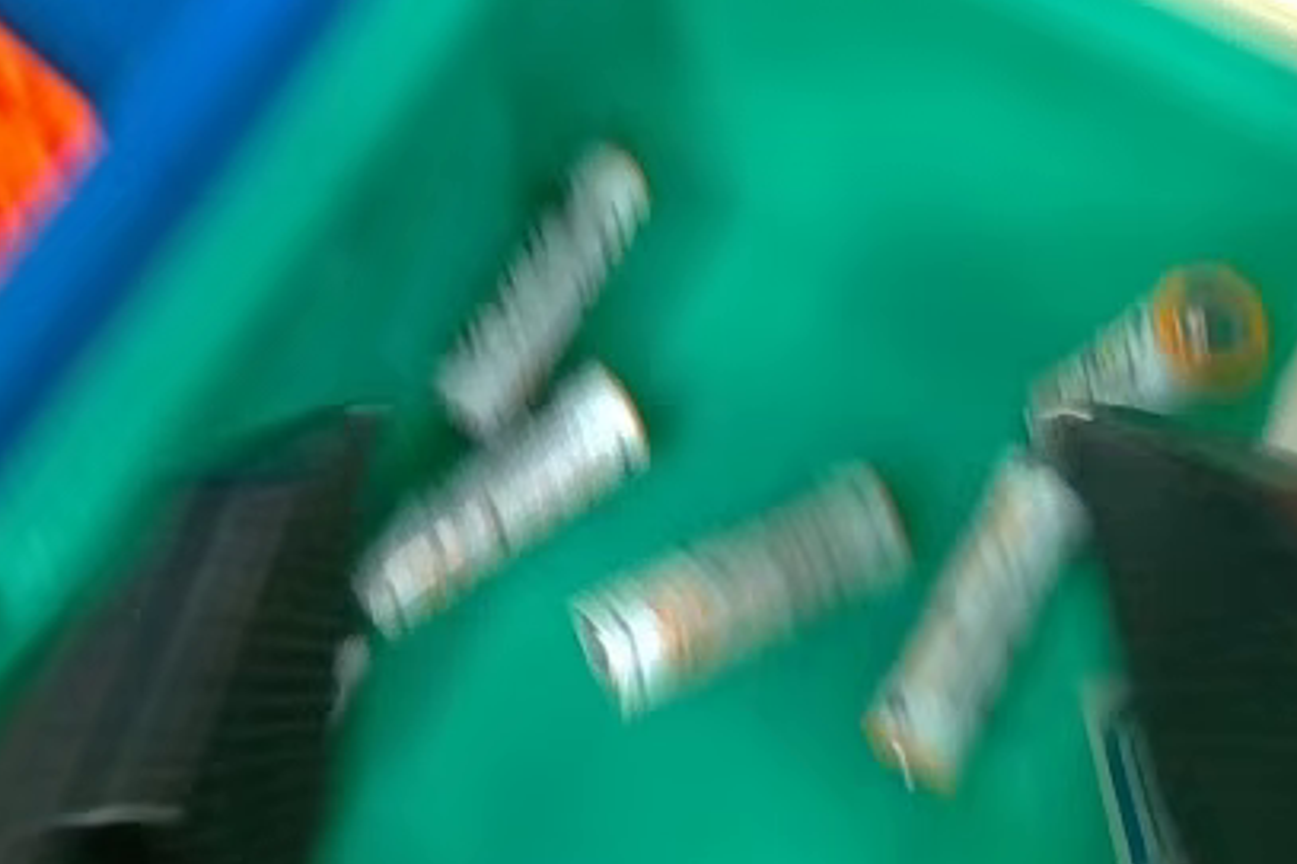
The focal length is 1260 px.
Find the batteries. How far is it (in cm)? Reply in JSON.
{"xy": [737, 578], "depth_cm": 18.6}
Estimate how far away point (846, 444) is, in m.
0.195
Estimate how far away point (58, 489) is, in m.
0.123
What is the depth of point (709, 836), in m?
0.181
